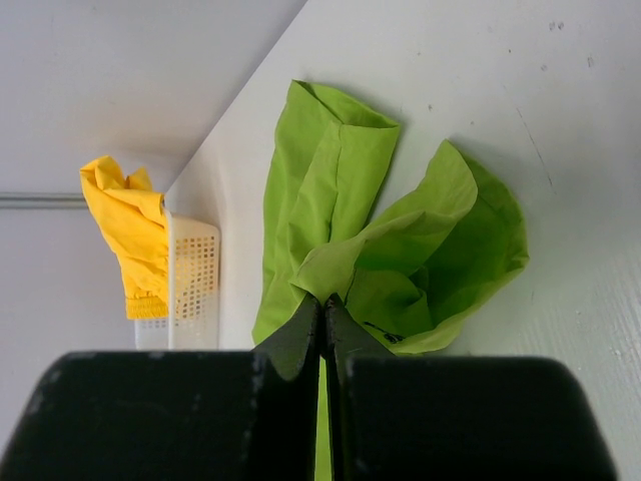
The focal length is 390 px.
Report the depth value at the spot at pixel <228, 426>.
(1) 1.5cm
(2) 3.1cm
2
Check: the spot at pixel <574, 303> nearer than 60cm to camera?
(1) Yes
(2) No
1
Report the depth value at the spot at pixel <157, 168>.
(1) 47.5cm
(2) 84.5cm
2
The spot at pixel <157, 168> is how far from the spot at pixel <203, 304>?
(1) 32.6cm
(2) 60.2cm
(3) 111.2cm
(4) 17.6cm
1
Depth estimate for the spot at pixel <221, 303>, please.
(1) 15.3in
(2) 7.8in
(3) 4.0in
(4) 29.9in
4
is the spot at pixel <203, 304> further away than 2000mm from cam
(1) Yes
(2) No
2
